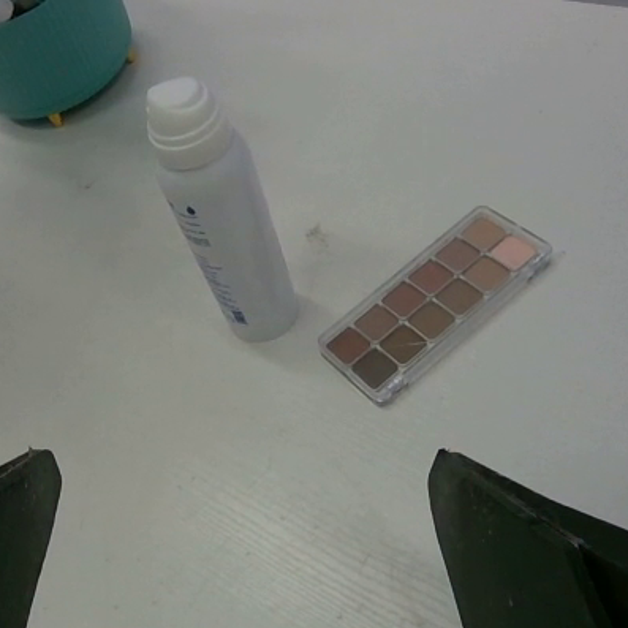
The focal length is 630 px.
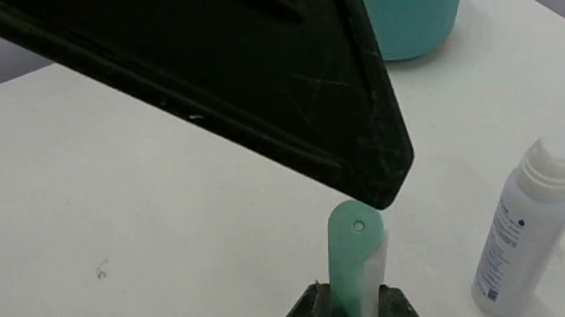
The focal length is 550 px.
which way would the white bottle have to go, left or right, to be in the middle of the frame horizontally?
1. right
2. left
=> 2
